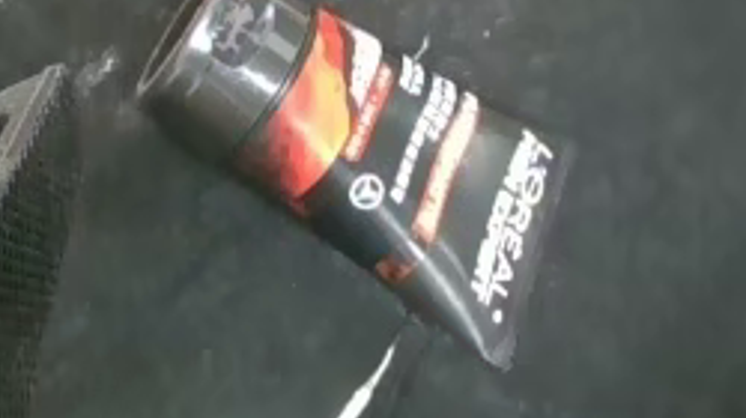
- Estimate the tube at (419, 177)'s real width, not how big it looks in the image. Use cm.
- 5 cm.
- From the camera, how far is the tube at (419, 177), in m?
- 0.26 m.
